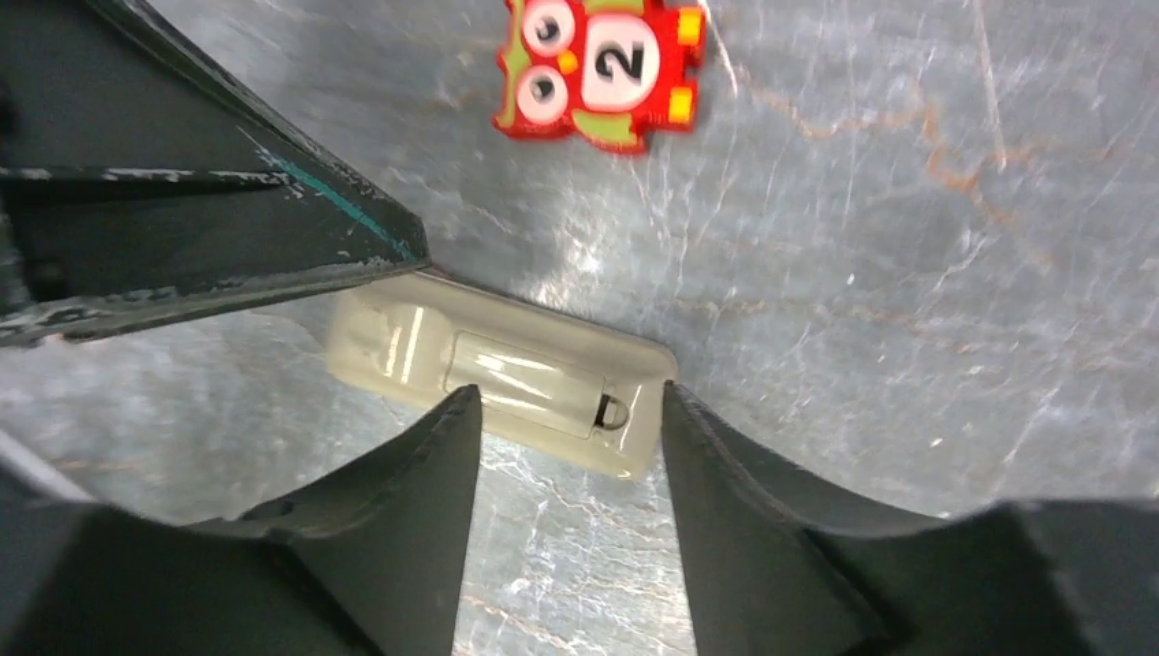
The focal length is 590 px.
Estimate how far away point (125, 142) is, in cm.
10.9
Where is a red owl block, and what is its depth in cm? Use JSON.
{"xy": [597, 55], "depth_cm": 19.6}
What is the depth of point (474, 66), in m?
0.223
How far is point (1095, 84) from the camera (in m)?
0.183
